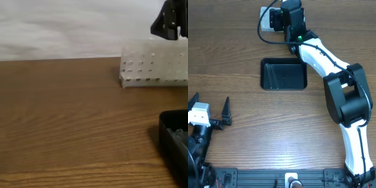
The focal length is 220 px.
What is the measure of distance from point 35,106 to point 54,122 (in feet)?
0.206

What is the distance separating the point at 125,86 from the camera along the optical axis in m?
0.503

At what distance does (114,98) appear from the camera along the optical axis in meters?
0.467

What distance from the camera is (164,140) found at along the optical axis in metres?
0.341

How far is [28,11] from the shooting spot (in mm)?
545

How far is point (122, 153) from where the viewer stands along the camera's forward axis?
337 millimetres

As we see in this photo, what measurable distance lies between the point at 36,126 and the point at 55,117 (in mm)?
39

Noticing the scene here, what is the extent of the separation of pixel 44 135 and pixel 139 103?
0.666 feet

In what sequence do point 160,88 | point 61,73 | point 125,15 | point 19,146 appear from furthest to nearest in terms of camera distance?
point 125,15 → point 61,73 → point 160,88 → point 19,146

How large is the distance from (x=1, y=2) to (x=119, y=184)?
19.31 inches

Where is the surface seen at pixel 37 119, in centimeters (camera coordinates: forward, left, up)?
(39.6, 10.4, -4.7)

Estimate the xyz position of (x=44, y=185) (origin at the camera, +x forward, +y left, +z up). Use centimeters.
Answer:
(28.5, 6.4, -11.8)

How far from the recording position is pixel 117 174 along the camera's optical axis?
0.999 ft

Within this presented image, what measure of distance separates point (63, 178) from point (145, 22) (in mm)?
482

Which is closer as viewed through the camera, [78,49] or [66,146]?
[66,146]

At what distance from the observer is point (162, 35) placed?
1.302 feet

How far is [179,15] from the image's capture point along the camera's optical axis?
362 millimetres

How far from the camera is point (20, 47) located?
0.592 meters

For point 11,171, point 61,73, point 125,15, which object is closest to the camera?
point 11,171

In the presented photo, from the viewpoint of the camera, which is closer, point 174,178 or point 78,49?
point 174,178

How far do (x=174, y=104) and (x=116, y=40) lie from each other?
263 mm

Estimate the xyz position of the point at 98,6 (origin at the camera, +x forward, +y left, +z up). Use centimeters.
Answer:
(56.8, -1.0, 22.9)

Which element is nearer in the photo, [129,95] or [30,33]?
[129,95]
